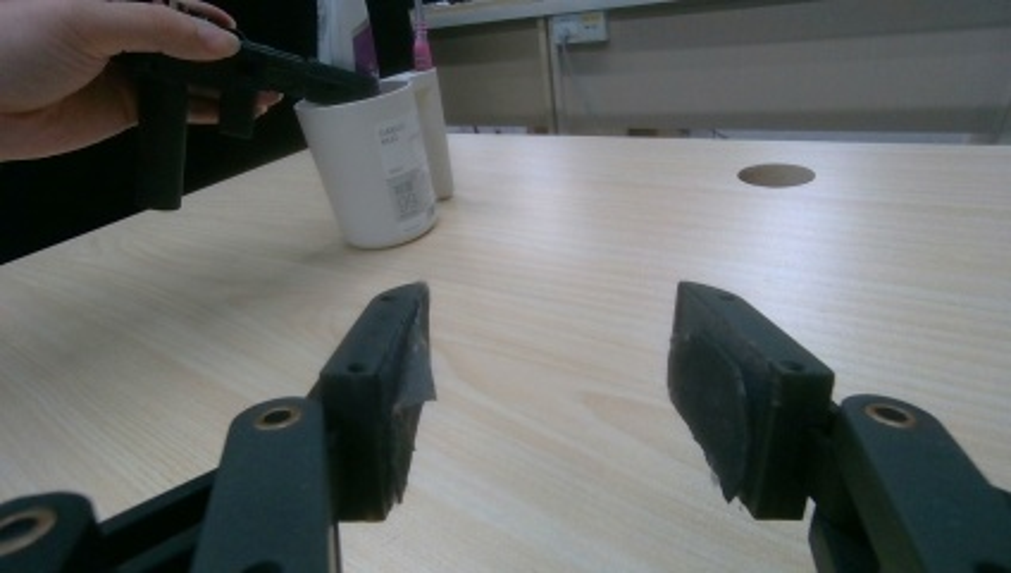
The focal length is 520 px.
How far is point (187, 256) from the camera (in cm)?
39.6
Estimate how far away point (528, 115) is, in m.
1.813
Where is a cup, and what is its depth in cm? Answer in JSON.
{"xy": [363, 134], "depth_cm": 31.1}
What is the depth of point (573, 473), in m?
0.174
